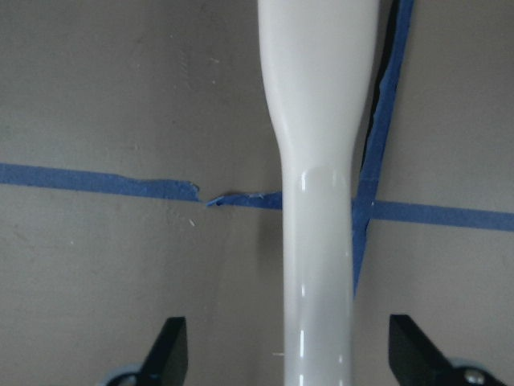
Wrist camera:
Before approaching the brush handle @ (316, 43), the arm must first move 0.6 cm right and 10.9 cm up.
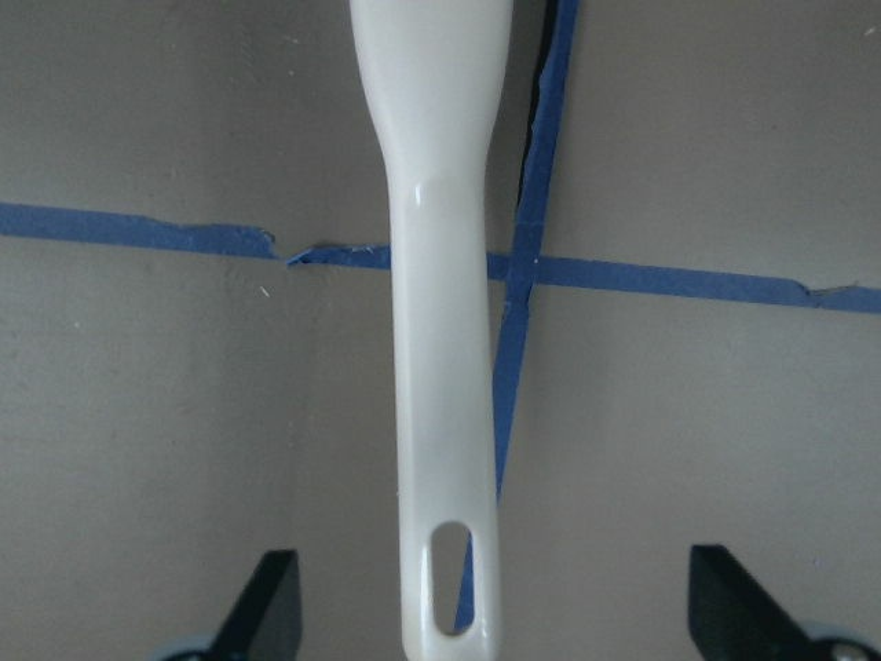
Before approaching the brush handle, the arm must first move 1.4 cm left and 12.2 cm up.
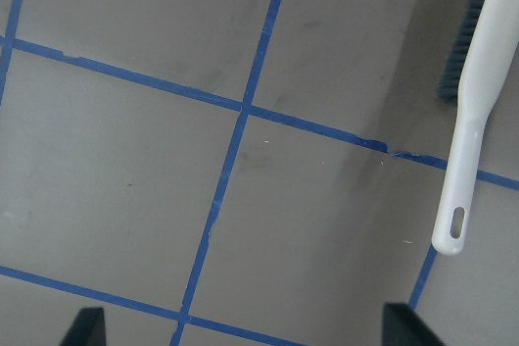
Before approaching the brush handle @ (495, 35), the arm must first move 24.1 cm right and 13.7 cm up.
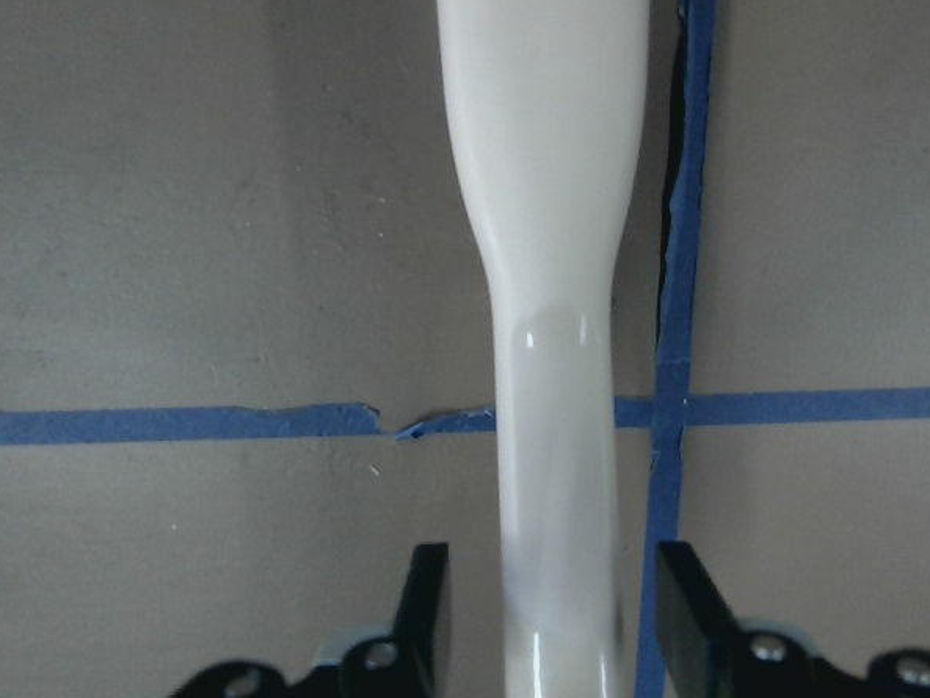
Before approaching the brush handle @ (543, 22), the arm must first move 0.5 cm left and 11.1 cm up.
